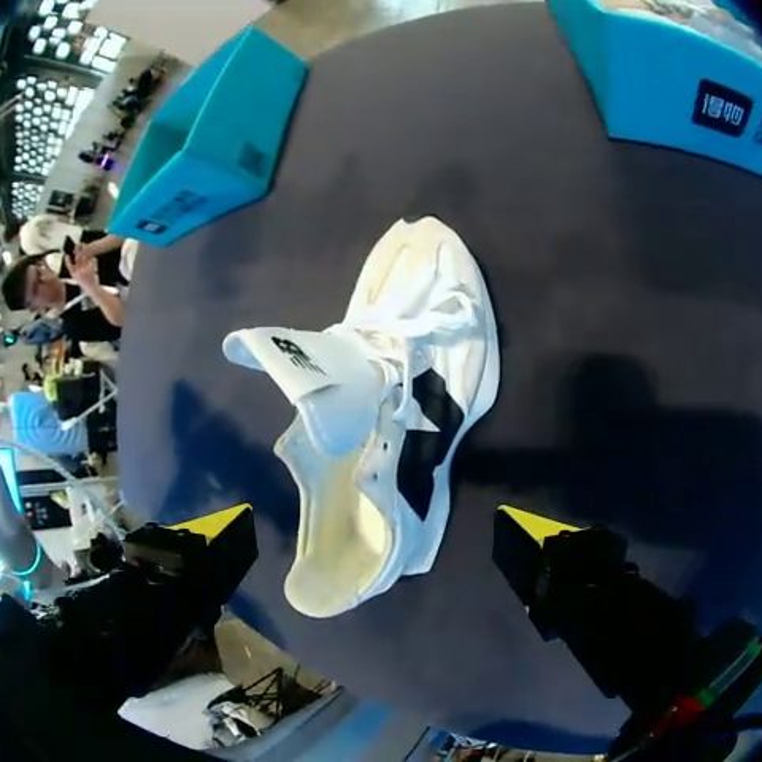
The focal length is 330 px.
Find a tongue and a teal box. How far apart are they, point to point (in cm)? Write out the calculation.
Tongue: at (324, 372), depth: about 13.3 cm
Teal box: at (203, 162), depth: about 28.7 cm
Offset across the image: about 31.7 cm
Depth offset = 28.7 - 13.3 = 15.4 cm
Total distance = sqrt(offset across the image^2 + depth offset^2) = sqrt(31.7^2 + 15.4^2) = 35.2 cm
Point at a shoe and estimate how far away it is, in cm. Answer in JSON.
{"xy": [388, 388], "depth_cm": 17.2}
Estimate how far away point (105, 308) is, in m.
0.949
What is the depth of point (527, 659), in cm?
20.7
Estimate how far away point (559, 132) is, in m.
0.198
